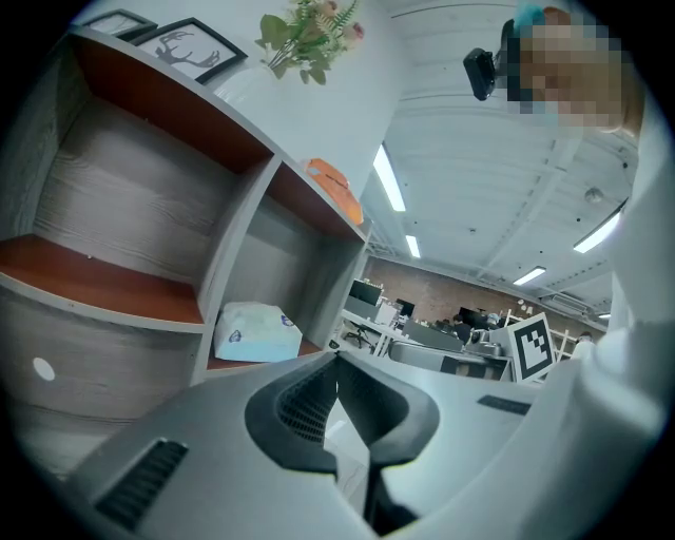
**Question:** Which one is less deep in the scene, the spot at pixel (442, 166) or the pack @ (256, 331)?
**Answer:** The pack @ (256, 331).

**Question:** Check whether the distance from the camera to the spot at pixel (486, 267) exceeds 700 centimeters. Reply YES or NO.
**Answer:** NO.

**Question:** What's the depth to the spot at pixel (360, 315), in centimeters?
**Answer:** 251.9 centimeters.

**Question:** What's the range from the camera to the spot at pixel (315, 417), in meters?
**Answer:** 0.074 meters.

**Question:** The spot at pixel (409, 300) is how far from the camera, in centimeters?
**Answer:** 469.6 centimeters.

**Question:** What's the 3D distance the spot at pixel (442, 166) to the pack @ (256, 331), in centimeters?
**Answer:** 243.3 centimeters.

